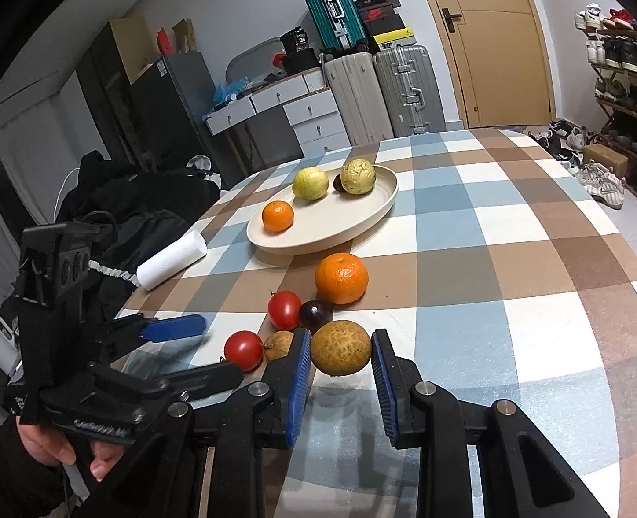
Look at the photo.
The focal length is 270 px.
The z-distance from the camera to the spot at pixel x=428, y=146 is 437 mm.
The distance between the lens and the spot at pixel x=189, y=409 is 66 mm.
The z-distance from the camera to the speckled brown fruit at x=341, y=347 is 110 mm.
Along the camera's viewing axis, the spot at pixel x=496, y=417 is 54 mm out.
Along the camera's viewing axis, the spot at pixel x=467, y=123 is 1785 mm out.
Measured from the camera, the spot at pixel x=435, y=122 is 1434 mm away.
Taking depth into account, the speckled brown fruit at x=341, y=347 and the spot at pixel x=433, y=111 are 1748 mm apart.
